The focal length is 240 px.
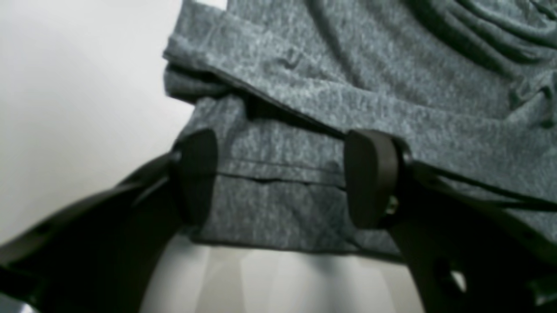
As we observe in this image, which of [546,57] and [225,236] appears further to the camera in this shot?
[546,57]

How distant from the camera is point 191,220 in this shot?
0.09 meters

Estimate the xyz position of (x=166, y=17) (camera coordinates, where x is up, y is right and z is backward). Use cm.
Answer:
(8.6, -7.0, -14.2)

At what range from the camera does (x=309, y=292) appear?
14.3 cm

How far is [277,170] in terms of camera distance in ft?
0.45

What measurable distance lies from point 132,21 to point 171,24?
22 millimetres

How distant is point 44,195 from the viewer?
12.1cm

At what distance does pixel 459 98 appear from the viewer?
0.608 feet

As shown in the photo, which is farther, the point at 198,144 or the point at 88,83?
the point at 88,83

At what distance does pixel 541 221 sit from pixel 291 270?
7.72 inches

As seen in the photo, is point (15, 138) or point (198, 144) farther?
point (15, 138)

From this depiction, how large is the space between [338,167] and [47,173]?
0.517 ft

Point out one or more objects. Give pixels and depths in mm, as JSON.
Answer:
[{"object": "shirt", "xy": [348, 87], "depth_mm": 148}]

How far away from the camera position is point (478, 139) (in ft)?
0.53

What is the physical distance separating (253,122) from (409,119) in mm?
103

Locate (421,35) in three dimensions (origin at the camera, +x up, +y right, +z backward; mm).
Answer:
(96, 109, -184)

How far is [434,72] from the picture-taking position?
183 mm

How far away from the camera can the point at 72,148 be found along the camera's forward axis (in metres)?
0.12
